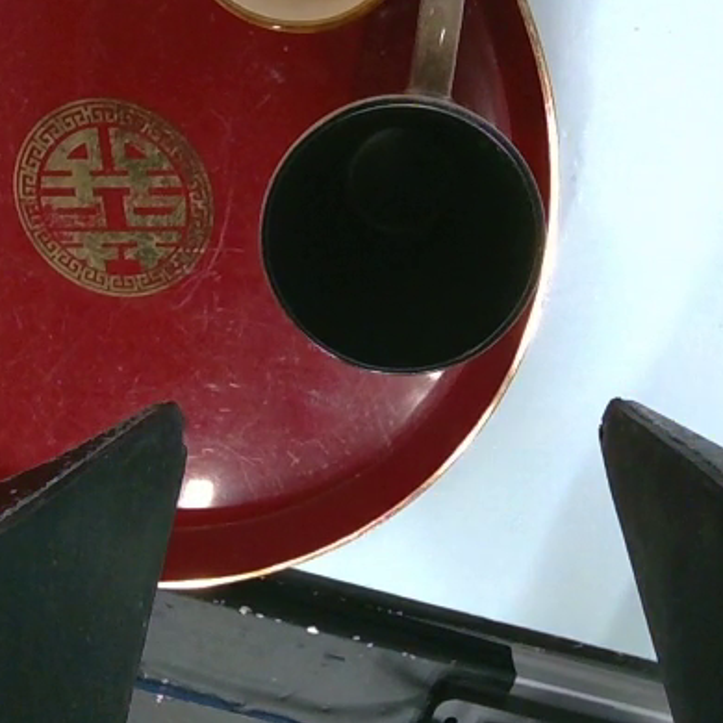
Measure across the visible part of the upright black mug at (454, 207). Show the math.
True span ≈ 5.9 cm
Edges: (335, 115), (538, 273)
Apparent span = √((538 - 335)² + (273 - 115)²) = 257 px
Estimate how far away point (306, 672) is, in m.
0.335
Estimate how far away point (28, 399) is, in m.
0.283
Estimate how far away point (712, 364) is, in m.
0.276
